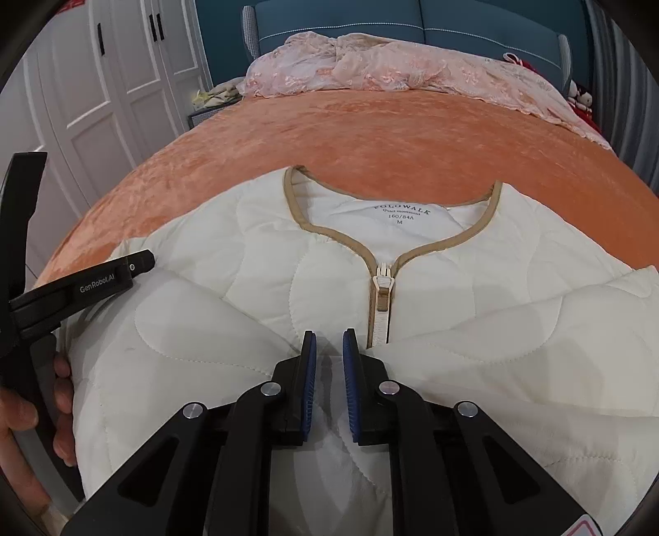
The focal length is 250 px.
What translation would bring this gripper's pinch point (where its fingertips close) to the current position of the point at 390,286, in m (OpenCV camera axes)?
(0.030, -0.032, 0.004)

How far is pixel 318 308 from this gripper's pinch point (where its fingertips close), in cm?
2.2

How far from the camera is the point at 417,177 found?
241 mm

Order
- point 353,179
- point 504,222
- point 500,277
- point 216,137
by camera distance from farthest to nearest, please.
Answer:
point 216,137 > point 353,179 > point 504,222 > point 500,277

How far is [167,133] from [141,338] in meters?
1.483

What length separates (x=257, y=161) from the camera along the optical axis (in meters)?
0.314

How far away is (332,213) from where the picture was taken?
0.186m

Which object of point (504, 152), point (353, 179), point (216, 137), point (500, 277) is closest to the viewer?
point (500, 277)

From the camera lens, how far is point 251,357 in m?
0.108

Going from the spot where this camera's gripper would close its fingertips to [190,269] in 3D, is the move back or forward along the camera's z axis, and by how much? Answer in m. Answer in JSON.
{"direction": "forward", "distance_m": 0.027}

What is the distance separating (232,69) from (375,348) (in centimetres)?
181.7

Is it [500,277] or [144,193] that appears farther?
[144,193]

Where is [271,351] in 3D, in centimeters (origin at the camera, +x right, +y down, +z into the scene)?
(-2.7, 3.4, 11.1)

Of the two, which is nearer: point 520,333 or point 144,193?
point 520,333

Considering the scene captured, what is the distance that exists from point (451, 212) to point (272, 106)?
2.219 feet

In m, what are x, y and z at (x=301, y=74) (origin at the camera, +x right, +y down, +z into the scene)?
(-0.112, -0.765, 0.740)

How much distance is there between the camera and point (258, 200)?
182mm

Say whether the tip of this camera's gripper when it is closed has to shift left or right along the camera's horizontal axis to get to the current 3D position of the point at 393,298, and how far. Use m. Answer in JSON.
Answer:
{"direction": "right", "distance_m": 0.031}

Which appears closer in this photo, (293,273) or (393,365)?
(393,365)

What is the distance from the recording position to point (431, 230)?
6.30 inches

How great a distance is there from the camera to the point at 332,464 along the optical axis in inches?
3.01

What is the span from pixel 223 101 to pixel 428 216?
56.84 inches

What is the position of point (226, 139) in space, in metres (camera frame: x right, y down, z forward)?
(-0.211, -0.278, 0.432)

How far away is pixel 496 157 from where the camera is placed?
27.8cm

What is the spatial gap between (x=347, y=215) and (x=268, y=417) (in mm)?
146

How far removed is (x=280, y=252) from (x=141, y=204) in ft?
0.979

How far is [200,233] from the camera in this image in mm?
171
